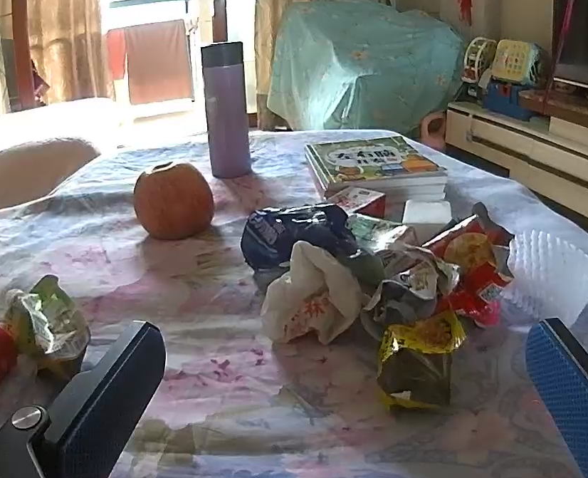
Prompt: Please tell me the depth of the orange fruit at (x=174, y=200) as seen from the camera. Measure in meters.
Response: About 0.518 meters from the camera.

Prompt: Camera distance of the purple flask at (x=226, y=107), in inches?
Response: Roughly 26.2 inches.

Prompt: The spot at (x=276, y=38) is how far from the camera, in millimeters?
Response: The depth is 2718 millimeters.

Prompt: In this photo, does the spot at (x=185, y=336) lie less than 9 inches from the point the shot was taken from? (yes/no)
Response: No

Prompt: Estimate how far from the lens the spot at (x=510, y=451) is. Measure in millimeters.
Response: The depth is 227 millimeters.

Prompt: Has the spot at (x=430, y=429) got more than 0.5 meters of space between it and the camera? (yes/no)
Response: No

